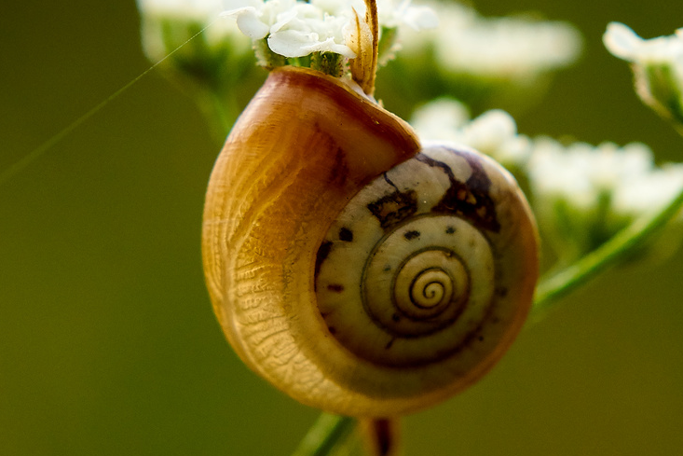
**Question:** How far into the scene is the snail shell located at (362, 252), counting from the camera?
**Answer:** About 38 millimetres.

